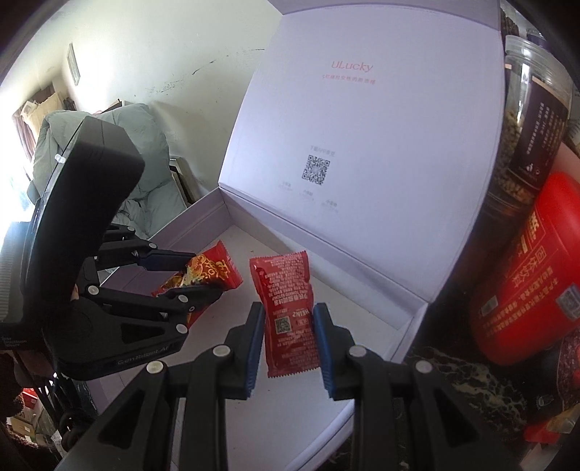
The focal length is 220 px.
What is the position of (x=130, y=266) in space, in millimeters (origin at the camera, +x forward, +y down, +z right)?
(179, 15, -154)

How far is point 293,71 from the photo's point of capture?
149mm

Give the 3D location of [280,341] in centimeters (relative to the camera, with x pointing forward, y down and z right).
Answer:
(11.5, 4.9, -0.4)

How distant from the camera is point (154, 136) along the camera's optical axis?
0.543 m

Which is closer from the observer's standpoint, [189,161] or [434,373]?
[434,373]

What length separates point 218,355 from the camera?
0.241 feet

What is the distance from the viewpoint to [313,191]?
0.157m

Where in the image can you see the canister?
(526, 290)

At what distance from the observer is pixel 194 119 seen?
487mm

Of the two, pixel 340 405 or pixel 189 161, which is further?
pixel 189 161

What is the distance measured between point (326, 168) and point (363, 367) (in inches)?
5.01

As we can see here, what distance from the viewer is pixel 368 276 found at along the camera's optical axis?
14.7cm

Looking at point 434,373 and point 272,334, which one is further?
point 272,334

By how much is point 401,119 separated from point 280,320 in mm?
143

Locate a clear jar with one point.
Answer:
[526,119]

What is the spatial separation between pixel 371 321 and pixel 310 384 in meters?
0.071

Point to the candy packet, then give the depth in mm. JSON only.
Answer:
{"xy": [214, 271], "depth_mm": 187}

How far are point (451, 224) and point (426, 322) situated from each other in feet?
0.339

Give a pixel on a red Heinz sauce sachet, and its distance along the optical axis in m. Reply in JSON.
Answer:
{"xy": [286, 300], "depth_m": 0.121}

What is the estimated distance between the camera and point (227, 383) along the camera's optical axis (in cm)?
6.5

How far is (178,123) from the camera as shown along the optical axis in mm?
535
